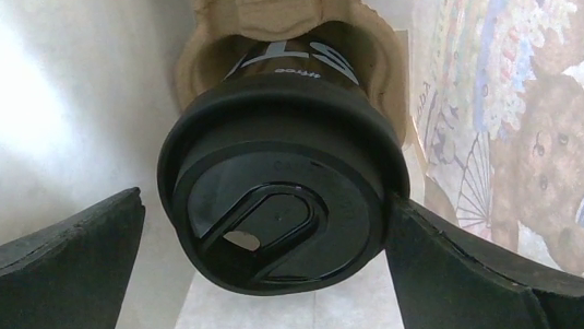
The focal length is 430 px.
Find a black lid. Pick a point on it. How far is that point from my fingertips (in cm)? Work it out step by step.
Where the fingertips would meet: at (259, 201), depth ≈ 14.9 cm
Black lid: at (279, 168), depth ≈ 13.1 cm
Ahead = object depth - fingertip depth = 13.1 - 14.9 = -1.8 cm
Right of the fingertips ≈ 0.7 cm
Down from the fingertips ≈ -1.2 cm
Total distance = sqrt(ahead^2 + right^2 + down^2) = sqrt((-1.8)^2 + 0.7^2 + (-1.2)^2) = 2.3 cm
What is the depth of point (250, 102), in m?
0.14
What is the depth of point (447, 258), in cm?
9.4
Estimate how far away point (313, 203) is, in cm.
13.5
